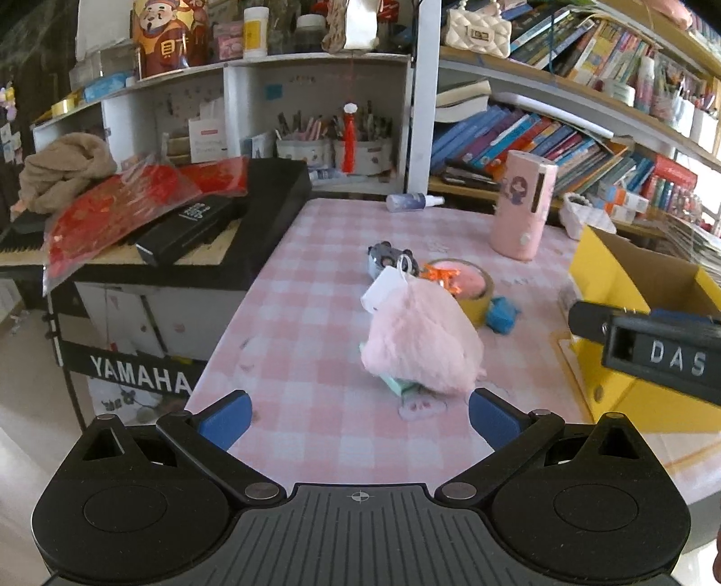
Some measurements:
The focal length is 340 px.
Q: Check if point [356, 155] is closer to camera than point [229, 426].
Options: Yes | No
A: No
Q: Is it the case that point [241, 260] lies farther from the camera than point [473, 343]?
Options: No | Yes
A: Yes
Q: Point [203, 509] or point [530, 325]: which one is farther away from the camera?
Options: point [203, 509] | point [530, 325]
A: point [530, 325]
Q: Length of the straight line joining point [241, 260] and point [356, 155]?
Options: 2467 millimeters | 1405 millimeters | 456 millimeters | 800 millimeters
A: 456 millimeters
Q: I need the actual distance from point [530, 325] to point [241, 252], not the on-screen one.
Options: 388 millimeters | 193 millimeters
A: 388 millimeters
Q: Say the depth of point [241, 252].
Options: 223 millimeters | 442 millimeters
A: 442 millimeters
